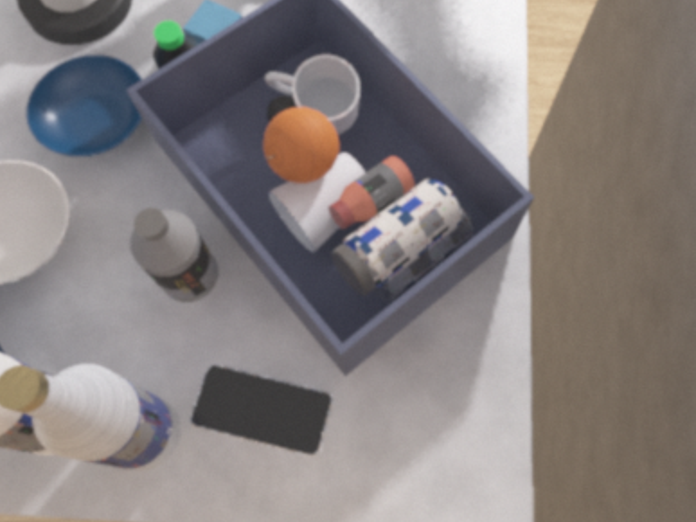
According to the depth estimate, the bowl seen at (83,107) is 92.9 centimeters from the camera.
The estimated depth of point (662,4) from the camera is 83.0 centimeters.
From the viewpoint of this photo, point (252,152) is 90.3 centimeters away.
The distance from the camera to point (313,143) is 74.3 centimeters.
